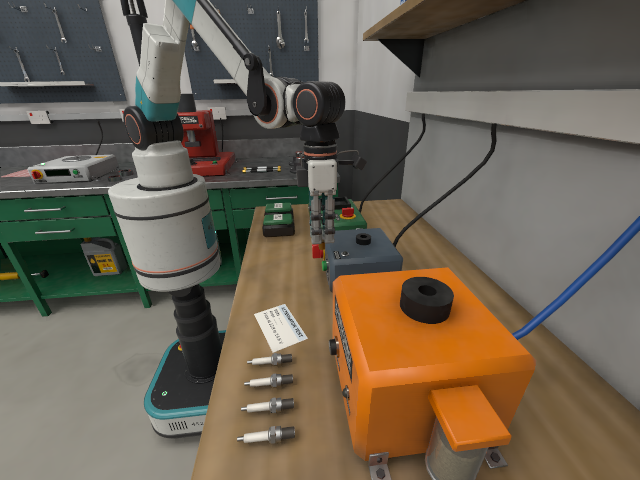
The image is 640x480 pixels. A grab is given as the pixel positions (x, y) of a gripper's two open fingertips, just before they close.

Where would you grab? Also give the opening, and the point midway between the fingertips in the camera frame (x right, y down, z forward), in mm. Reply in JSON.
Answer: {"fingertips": [[264, 424], [270, 396]], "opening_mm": 46, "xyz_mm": [-83, 269, 464]}

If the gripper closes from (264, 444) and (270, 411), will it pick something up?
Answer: No

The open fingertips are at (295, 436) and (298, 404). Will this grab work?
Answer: No

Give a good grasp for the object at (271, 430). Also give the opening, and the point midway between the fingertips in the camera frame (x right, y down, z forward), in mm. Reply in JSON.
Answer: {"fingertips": [[264, 454], [267, 424]], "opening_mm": 42, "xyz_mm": [-79, 288, 425]}

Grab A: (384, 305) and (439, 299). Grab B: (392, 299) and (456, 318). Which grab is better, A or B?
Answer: B

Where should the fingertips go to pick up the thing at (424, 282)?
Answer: [[393, 296], [458, 311]]

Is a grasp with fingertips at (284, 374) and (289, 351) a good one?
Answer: Yes

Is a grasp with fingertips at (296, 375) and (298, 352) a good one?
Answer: No

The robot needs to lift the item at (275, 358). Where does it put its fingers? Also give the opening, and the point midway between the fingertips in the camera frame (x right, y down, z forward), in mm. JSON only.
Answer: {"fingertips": [[266, 354], [278, 374]], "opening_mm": 54, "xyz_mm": [-89, 230, 542]}

